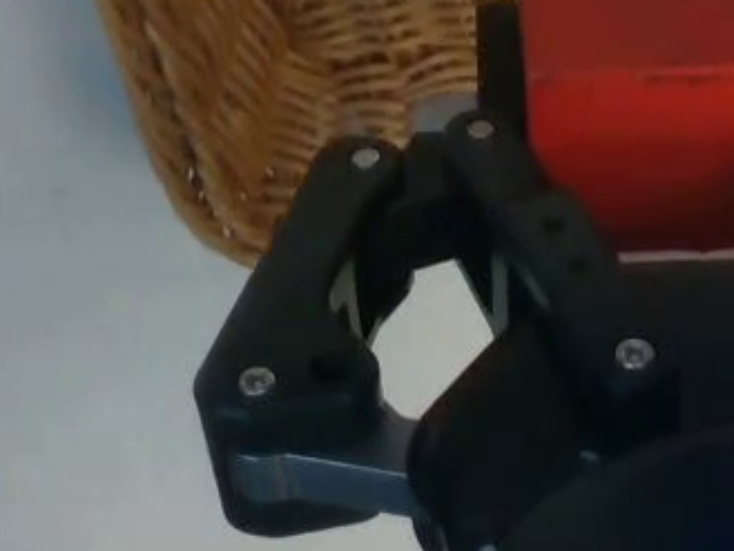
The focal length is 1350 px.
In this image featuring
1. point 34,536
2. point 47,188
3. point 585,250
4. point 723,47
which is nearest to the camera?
point 585,250

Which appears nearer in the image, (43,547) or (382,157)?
(382,157)

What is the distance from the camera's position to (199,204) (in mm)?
344

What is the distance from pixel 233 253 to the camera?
352 millimetres

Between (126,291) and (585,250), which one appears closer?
(585,250)

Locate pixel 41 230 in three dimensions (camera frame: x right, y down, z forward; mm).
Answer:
(-100, -14, 430)

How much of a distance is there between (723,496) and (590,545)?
12 mm

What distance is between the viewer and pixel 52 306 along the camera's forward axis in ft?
1.484

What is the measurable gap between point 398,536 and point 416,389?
0.291ft

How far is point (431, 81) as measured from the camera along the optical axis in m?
0.376

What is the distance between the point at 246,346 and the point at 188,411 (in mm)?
340

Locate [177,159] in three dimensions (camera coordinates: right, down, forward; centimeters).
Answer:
(-4.5, -2.8, 33.3)

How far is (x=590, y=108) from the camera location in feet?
0.572

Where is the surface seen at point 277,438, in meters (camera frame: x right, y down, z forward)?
(-0.010, 0.018, 0.153)

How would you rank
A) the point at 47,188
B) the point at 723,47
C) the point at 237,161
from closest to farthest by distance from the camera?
the point at 723,47
the point at 237,161
the point at 47,188

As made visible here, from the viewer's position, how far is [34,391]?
1.570 feet

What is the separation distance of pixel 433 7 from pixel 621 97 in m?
0.204

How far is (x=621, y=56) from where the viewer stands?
174mm

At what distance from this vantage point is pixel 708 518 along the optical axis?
4.47 inches

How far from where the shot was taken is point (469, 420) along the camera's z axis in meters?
0.142

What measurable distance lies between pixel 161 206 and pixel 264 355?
0.277 meters

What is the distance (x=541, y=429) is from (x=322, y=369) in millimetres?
29
